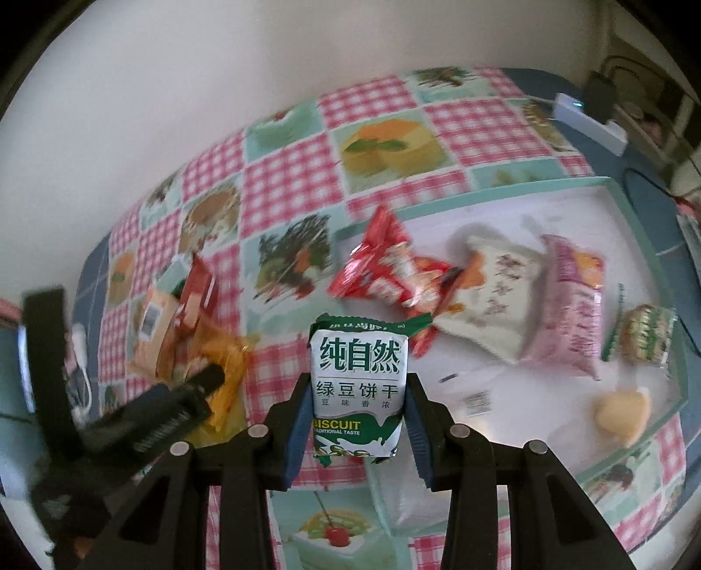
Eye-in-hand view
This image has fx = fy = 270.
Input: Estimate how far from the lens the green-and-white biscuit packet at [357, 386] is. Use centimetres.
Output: 10.6 centimetres
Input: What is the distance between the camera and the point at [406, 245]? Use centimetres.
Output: 16.6 centimetres
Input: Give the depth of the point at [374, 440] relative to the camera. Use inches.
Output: 4.1 inches
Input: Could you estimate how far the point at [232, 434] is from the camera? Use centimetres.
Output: 21.2 centimetres
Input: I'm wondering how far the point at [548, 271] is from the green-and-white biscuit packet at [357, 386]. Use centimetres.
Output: 15.7 centimetres
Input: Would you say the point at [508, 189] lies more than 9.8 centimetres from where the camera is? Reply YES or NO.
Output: YES
